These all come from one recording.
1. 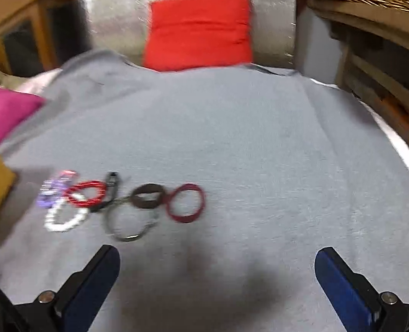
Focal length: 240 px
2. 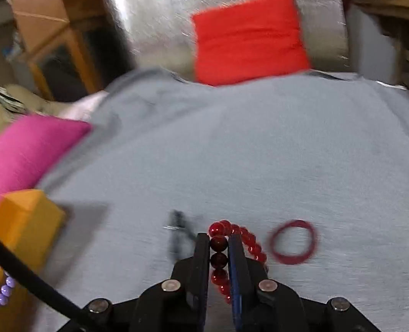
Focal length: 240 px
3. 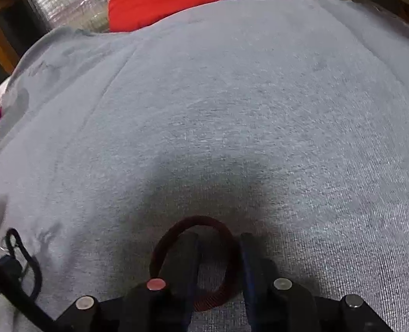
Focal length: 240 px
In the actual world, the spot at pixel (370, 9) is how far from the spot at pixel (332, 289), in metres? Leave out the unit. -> 0.458
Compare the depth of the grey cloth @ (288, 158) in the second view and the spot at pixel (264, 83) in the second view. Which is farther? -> spot at pixel (264, 83) in the second view
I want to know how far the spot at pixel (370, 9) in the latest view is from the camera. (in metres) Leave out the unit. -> 0.275
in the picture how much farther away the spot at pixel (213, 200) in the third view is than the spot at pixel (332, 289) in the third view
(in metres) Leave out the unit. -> 0.050
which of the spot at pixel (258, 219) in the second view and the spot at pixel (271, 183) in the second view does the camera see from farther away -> spot at pixel (271, 183) in the second view
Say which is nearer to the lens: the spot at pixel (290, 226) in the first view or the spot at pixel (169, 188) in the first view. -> spot at pixel (290, 226) in the first view
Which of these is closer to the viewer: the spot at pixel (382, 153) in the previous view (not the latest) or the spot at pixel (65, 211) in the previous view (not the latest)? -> spot at pixel (382, 153) in the previous view (not the latest)
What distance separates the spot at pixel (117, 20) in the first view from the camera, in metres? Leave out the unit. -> 0.901
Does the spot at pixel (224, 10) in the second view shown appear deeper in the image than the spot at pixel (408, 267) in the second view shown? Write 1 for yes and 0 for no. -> 1
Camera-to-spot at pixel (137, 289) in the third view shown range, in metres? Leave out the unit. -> 0.073
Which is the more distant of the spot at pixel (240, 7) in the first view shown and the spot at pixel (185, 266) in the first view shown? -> spot at pixel (240, 7) in the first view shown
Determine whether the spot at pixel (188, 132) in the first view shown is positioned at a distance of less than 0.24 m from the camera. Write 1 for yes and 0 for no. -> 0
